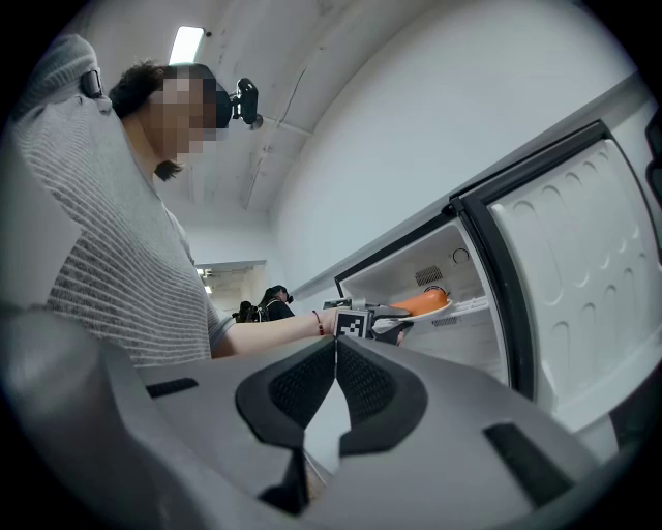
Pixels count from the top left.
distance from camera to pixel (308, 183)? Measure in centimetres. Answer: Pixel (308, 183) sits about 172.7cm away.
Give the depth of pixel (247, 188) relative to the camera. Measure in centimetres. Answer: Roughly 230.1cm.
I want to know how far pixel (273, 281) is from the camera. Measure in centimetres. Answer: Its depth is about 245.1cm.
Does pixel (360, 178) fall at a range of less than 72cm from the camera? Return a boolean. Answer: false
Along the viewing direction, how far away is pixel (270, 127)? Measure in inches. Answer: Its depth is about 55.2in.
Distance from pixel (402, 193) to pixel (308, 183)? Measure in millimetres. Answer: About 1191mm.
